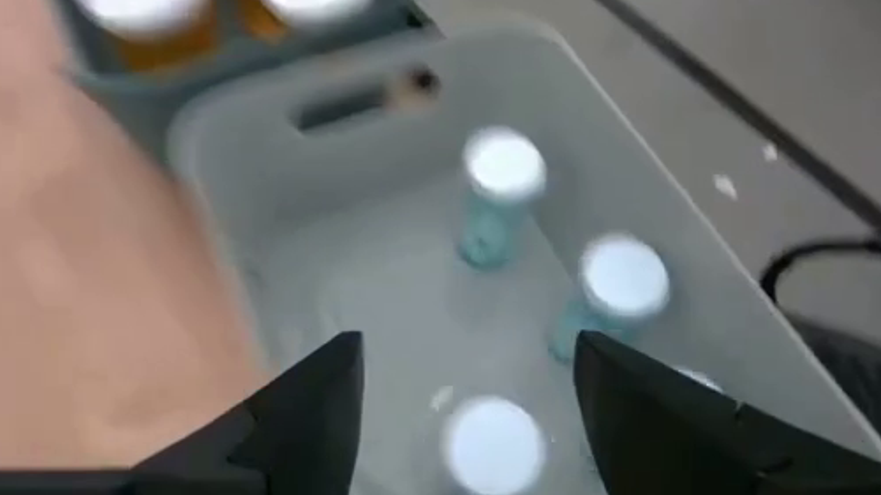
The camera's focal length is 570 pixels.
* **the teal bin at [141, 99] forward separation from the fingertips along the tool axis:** 4.1 inches
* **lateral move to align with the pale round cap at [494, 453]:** right 0.4 inches
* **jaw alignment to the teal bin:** left 4.1 inches; up 1.5 inches
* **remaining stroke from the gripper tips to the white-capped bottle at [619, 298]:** 2.4 inches
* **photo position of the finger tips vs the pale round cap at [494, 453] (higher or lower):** higher
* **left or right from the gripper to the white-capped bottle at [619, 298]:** right
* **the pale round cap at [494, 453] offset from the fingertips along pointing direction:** 1.1 inches
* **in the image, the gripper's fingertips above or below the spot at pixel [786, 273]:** below
